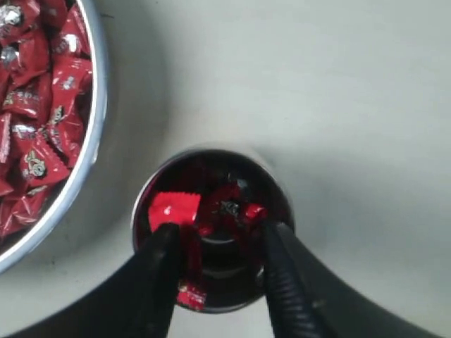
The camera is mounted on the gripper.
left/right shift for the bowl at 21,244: 10.4 cm left
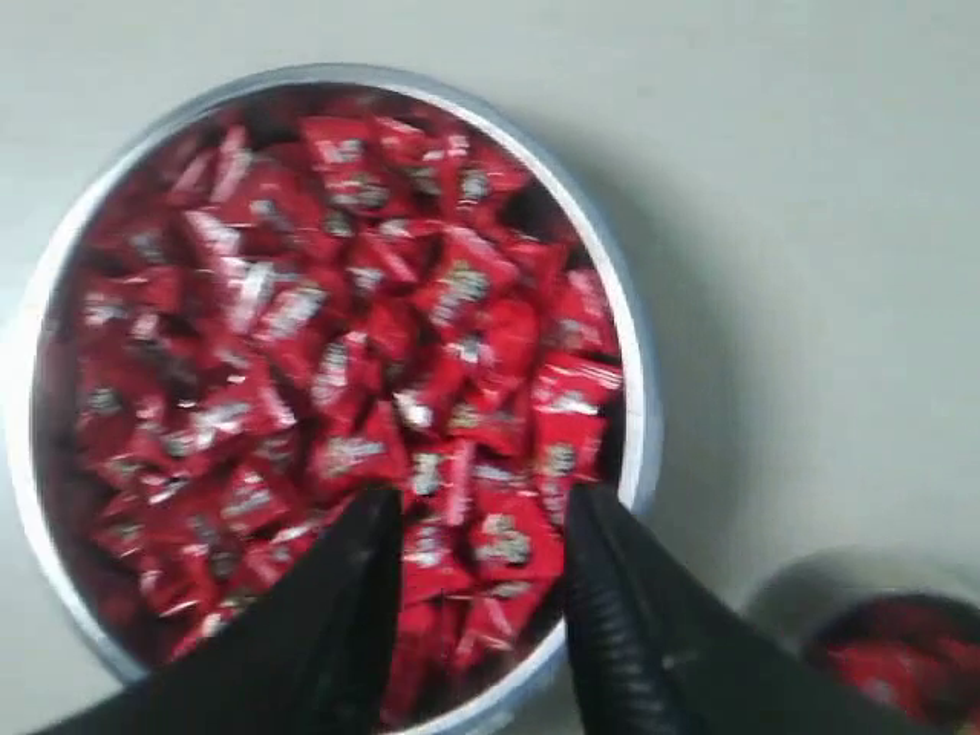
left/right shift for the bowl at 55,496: 15.3 cm left
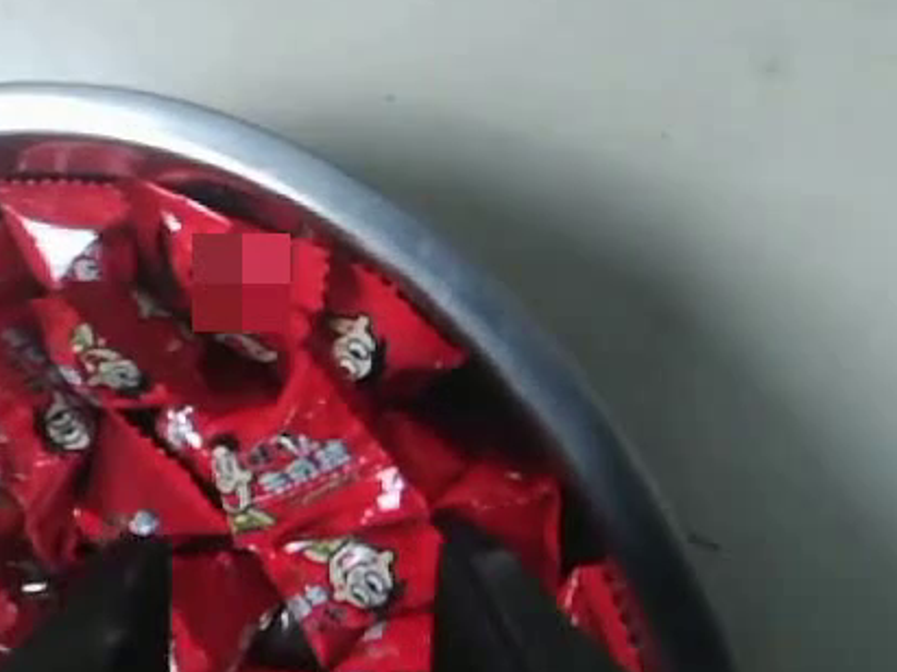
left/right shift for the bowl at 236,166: 0.9 cm left
